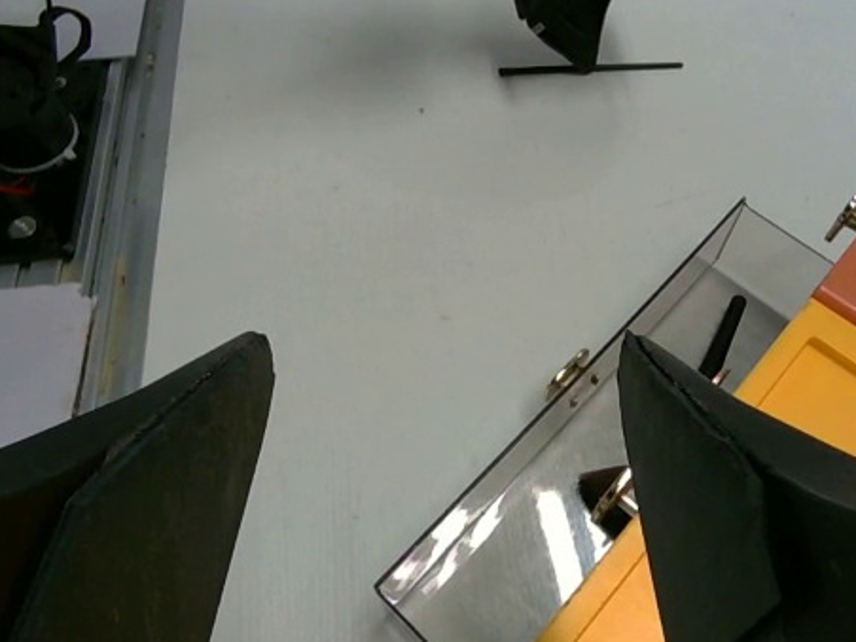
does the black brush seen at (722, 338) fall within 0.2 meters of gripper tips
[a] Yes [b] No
b

